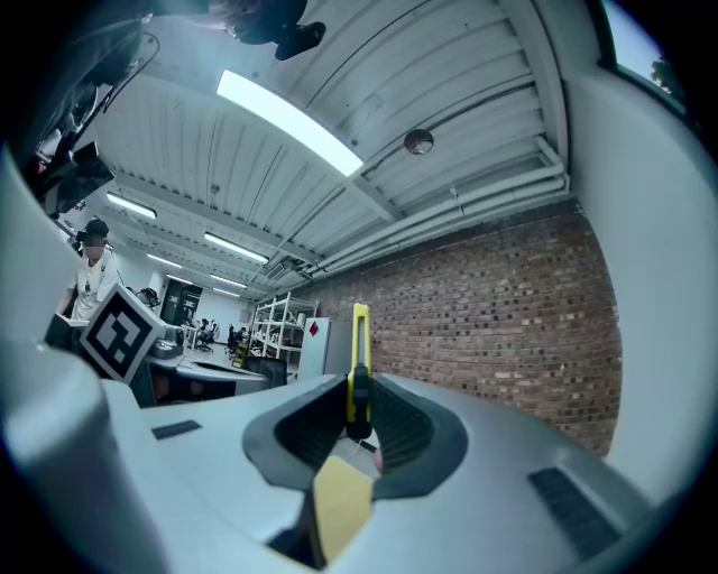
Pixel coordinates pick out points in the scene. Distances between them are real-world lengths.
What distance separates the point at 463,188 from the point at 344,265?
6.251ft

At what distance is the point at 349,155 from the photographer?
1.03 m

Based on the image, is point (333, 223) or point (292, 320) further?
point (292, 320)

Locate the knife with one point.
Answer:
(359,357)

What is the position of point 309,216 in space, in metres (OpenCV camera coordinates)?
(-0.705, -1.000, 2.142)

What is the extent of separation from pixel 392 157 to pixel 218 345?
23.667ft

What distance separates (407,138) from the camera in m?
0.84

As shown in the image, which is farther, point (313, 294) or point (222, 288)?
point (222, 288)

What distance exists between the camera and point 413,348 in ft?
5.39

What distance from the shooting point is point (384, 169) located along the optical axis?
1.45m

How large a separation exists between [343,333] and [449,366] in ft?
3.86

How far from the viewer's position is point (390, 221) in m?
1.90

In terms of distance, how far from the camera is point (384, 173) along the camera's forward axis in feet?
4.86

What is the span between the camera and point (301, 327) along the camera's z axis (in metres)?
2.82

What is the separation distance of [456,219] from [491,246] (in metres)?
0.43

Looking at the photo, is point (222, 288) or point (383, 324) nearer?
point (383, 324)

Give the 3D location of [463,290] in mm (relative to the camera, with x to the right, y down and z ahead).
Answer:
(960, 4, 1446)

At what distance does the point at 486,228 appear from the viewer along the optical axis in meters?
1.42
